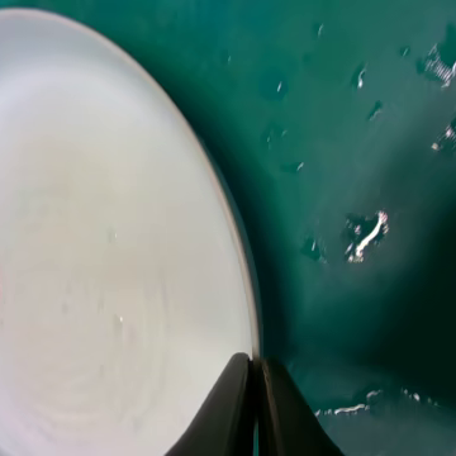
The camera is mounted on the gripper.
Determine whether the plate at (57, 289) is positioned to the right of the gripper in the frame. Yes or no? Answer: no
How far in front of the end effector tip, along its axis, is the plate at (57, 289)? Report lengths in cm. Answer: about 5.3 cm
